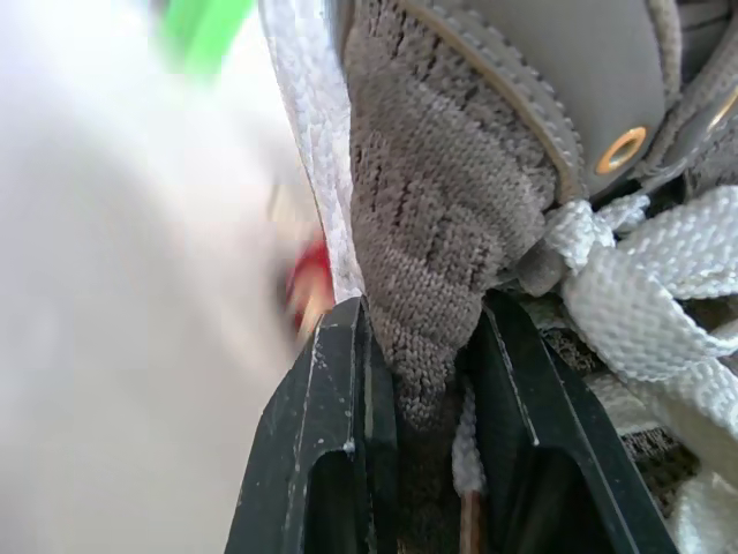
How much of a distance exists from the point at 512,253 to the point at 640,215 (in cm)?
2.8

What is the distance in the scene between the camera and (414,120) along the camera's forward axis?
5.7cm

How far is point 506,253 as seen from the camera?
0.063 metres

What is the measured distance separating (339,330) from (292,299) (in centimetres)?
30.0

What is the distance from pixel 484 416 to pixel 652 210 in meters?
0.050

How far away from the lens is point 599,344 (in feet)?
0.234

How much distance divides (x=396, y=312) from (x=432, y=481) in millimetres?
28

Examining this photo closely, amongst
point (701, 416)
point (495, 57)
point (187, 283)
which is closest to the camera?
point (495, 57)

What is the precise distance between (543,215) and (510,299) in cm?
1.5

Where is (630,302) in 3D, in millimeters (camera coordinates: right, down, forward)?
(39, 4, 68)

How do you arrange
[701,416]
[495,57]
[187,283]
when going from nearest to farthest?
[495,57], [701,416], [187,283]

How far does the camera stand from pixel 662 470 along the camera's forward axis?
0.276 ft

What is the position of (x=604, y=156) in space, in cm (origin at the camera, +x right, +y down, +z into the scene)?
(3.1, -1.6, 6.1)

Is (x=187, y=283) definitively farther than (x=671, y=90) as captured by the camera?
Yes

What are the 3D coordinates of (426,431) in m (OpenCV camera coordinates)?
(0.008, 0.023, 0.068)

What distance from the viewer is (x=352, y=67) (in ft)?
0.201

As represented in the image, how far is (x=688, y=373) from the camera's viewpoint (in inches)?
2.94

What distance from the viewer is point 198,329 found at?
0.292 m

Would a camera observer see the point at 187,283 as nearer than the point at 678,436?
No

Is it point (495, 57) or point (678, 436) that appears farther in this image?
point (678, 436)

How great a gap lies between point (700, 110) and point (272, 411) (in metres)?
0.075

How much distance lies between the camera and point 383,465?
0.199 feet

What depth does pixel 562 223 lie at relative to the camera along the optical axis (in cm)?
6.6
